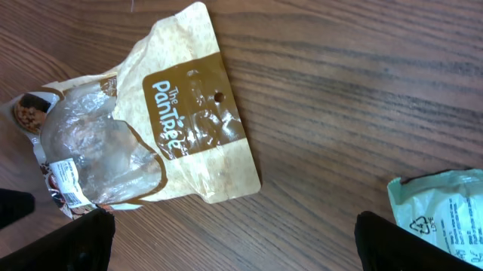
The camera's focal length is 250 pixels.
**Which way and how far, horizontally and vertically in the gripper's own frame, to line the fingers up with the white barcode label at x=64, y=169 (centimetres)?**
16.6 cm to the left and 5.4 cm down

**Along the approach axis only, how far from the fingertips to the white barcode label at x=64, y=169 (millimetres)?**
about 121 mm

